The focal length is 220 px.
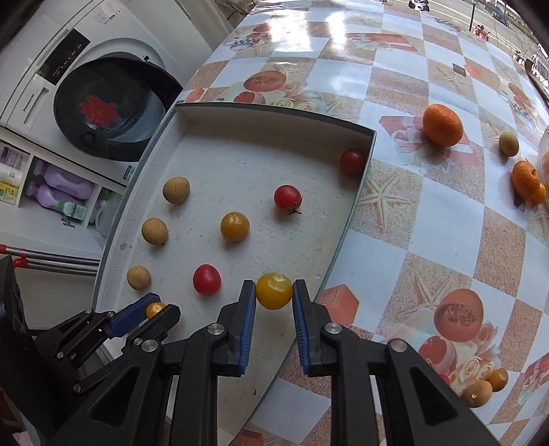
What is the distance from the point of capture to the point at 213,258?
0.175 metres

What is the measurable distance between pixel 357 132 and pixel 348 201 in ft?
0.168

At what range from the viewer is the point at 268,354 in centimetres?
14.4

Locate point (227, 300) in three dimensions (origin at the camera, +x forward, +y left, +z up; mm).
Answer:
(163, 37, -61)

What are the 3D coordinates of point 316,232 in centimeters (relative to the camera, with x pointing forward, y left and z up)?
(15.7, -3.1, -0.7)

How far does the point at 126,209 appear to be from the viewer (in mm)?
196

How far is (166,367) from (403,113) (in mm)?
245

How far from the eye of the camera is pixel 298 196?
0.500ft

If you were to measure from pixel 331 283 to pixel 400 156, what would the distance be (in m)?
0.118

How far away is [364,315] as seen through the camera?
0.135 meters

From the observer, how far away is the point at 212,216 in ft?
0.607

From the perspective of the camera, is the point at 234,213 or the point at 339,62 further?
the point at 339,62

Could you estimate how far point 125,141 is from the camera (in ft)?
2.080

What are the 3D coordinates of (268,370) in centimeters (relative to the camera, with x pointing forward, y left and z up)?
(14.0, 0.4, -11.3)

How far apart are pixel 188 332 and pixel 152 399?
13.7 centimetres

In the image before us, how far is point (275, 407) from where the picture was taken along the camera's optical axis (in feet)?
0.436

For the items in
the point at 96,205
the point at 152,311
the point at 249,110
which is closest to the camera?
the point at 152,311

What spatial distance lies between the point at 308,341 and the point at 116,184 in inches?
39.40

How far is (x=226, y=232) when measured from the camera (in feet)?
0.521

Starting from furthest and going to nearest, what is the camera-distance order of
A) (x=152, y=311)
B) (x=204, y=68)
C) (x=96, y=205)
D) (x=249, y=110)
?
1. (x=96, y=205)
2. (x=204, y=68)
3. (x=249, y=110)
4. (x=152, y=311)

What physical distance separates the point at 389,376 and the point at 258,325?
0.115 m

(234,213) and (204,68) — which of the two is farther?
(204,68)

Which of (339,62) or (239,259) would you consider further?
(339,62)
